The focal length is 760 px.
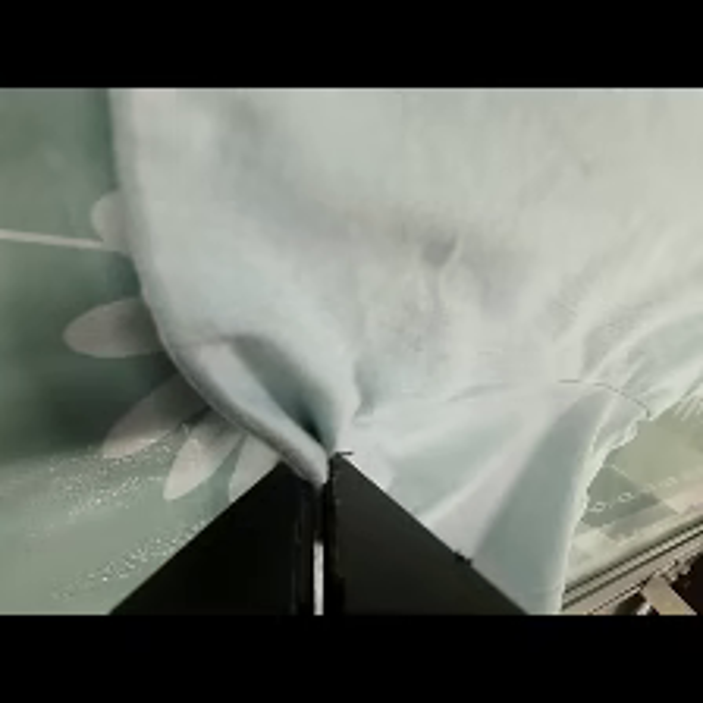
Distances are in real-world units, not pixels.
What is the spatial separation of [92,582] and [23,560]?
0.020 meters

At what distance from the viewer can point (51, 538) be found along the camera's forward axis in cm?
15.0

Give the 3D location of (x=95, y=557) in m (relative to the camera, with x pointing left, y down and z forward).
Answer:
(0.049, 0.041, 0.160)

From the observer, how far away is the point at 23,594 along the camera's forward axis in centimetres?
15.4

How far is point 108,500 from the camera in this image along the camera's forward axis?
0.152m

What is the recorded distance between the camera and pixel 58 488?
14.3 centimetres

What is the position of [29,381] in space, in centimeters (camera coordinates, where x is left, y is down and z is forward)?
(4.9, 0.3, 12.5)

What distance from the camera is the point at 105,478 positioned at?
148 mm

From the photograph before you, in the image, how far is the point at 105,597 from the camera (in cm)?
17.0

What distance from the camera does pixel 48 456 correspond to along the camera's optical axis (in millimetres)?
137

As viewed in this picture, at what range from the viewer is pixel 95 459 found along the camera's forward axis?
144mm

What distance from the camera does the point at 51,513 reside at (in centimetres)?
14.6

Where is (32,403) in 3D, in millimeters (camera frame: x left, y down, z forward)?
(50, 7, 128)
